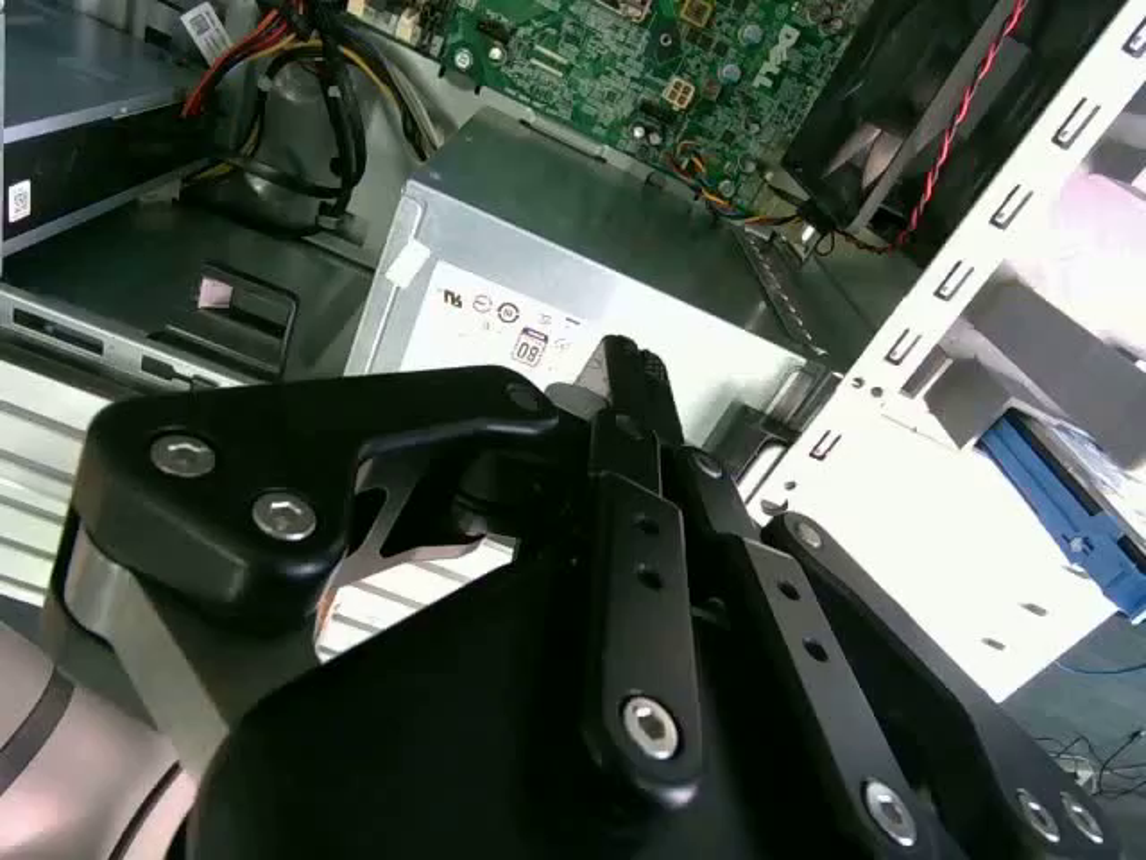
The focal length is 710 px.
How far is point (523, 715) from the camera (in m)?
0.07
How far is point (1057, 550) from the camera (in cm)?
46.2
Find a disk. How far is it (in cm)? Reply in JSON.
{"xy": [1073, 522], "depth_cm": 30.1}
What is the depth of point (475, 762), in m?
0.06
